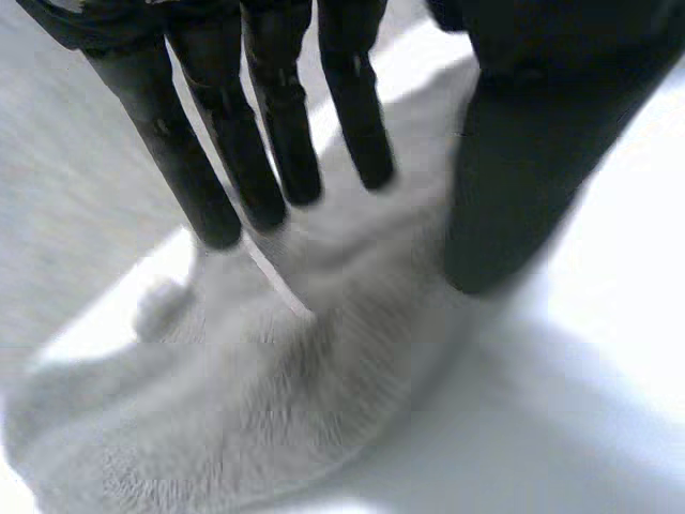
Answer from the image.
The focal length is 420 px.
1. Determine whether point 40,137 is positioned at a distance of less than 30 centimeters from the camera. Yes or no?
no
2. From where this photo was taken, how far away is point 44,265 (cm)?
61.0
3. Report the depth value at point 28,174. Answer in cm.
57.5
4. What is the distance between the camera and point 25,317 (cm)?
61.5
5. What's the camera depth reading for point 72,316 (cm)?
63.2
6. Give the depth of point 86,220 relative to the camera. Answer in cm.
62.2
7. How far is point 87,297 from where the picture was taken (cm)?
63.9
